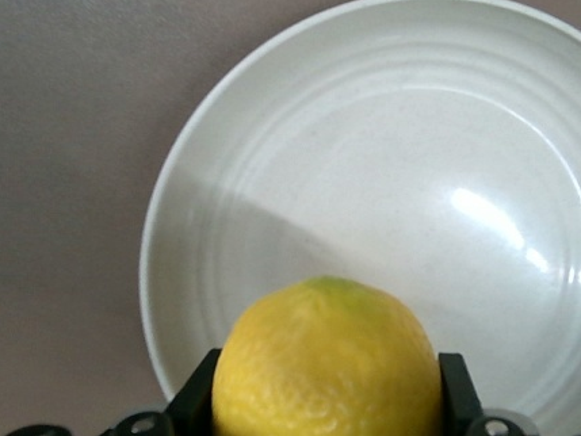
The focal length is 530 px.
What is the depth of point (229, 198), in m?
0.187
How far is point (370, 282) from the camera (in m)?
0.201
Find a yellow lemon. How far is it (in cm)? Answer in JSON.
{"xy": [327, 397], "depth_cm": 11.5}
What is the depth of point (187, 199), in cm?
17.9
